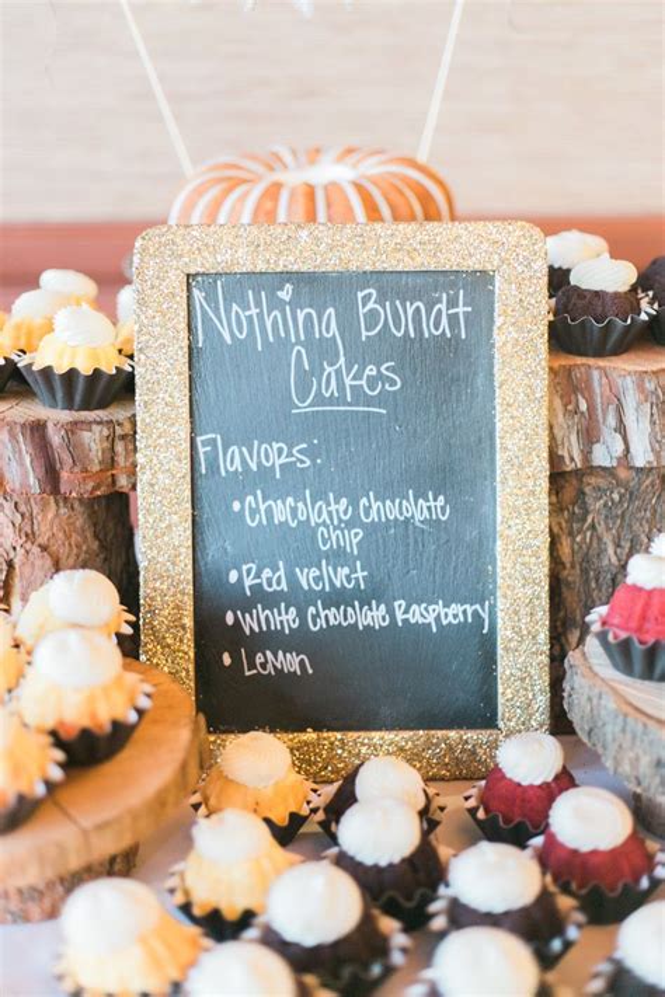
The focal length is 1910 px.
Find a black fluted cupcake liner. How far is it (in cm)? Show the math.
Pixel: (524, 921)
Edges: (430, 912), (581, 928)
Size in the image = sqrt((581 - 430)^2 + (928 - 912)^2) = 152 px
Actual size: about 7.1 cm
Depth = focal length * actual size / size in the image = 1910 * 7.1 / 152 = 89.2 cm
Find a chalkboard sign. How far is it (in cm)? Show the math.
Pixel: (348, 481)
Edges: (319, 229), (378, 742)
Size in the image = sqrt((378 - 319)^2 + (742 - 229)^2) = 516 px
Actual size: about 28.1 cm
Depth = focal length * actual size / size in the image = 1910 * 28.1 / 516 = 104.0 cm
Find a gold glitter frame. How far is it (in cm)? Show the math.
Pixel: (511, 453)
Edges: (267, 226), (477, 773)
Size in the image = sqrt((477 - 267)^2 + (773 - 226)^2) = 586 px
Actual size: about 31.6 cm
Depth = focal length * actual size / size in the image = 1910 * 31.6 / 586 = 103.0 cm
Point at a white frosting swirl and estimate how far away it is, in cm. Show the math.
Pixel: (108, 916)
Edges: (62, 931), (157, 900)
Size in the image = sqrt((157 - 62)^2 + (931 - 900)^2) = 100 px
Actual size: about 4.5 cm
Depth = focal length * actual size / size in the image = 1910 * 4.5 / 100 = 86.0 cm
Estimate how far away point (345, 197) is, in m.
1.164
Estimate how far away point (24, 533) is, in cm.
107.9
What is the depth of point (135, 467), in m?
1.058
